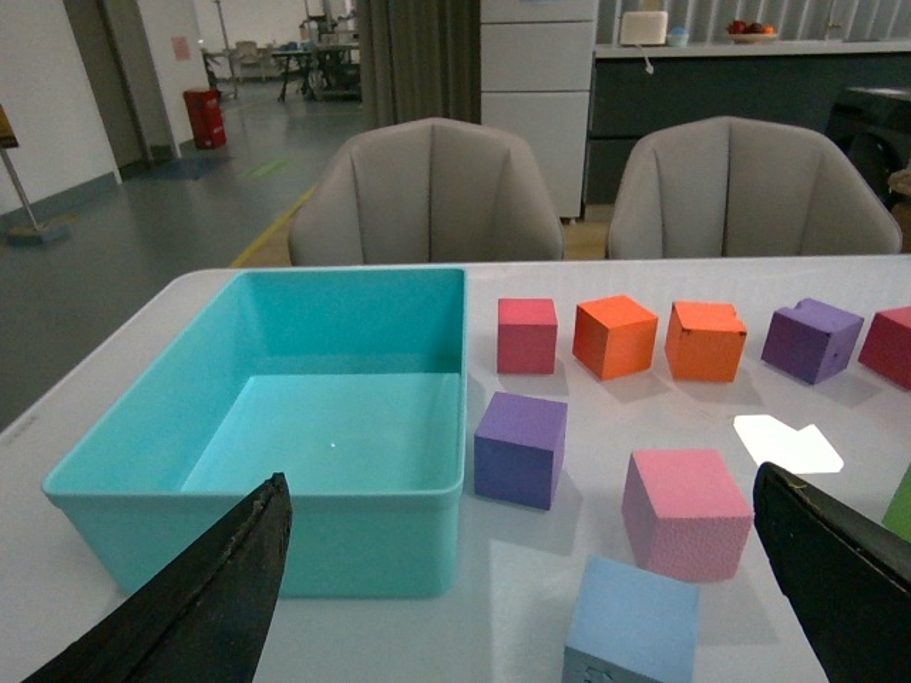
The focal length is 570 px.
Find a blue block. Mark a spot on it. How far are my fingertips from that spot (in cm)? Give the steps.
Where the fingertips would meet: at (505, 469), depth ≈ 10.2 cm
Blue block: at (634, 632), depth ≈ 27.6 cm
Forward = object depth - fingertip depth = 27.6 - 10.2 = 17.4 cm
Right of the fingertips ≈ 7.9 cm
Down from the fingertips ≈ 11.7 cm
Total distance = √(forward² + right² + down²) = √(17.4² + 7.9² + 11.7²) = 22.4 cm
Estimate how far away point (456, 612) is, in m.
0.359
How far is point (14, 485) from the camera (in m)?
0.473
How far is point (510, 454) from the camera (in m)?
0.405
